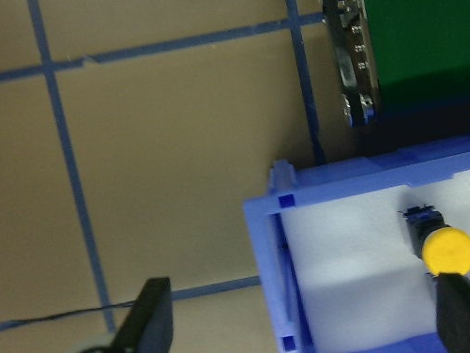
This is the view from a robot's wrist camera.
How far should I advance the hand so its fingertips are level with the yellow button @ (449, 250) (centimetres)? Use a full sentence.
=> To be level with the yellow button @ (449, 250), the gripper must still advance 18.3 centimetres.
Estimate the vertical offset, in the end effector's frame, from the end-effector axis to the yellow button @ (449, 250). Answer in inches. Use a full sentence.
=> In the gripper's frame, the vertical correction needed to align with the yellow button @ (449, 250) is 2.4 inches down.
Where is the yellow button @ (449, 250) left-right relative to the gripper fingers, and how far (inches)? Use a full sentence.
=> The left/right gap between the gripper fingers and the yellow button @ (449, 250) measures 5.2 inches right.
